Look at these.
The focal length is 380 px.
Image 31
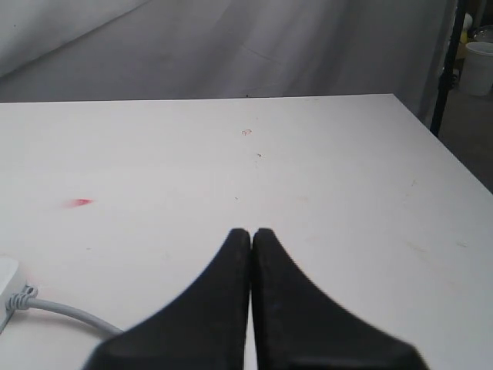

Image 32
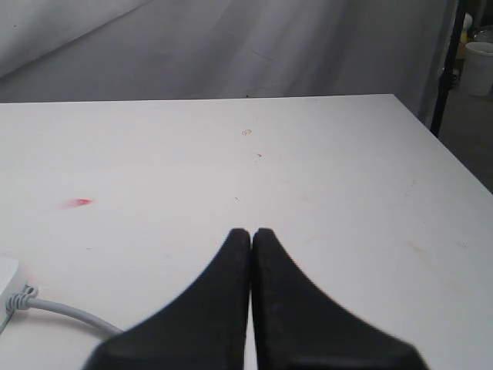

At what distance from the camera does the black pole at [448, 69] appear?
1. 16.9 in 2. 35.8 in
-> 2. 35.8 in
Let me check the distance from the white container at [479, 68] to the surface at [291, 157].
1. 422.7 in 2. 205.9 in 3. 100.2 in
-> 3. 100.2 in
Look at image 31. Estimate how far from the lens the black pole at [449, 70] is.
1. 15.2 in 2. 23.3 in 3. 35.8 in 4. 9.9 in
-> 3. 35.8 in
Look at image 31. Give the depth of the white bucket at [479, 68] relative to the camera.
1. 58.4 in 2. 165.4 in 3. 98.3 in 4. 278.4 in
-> 3. 98.3 in
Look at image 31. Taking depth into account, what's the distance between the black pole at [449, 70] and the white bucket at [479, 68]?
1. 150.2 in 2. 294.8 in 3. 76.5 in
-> 3. 76.5 in
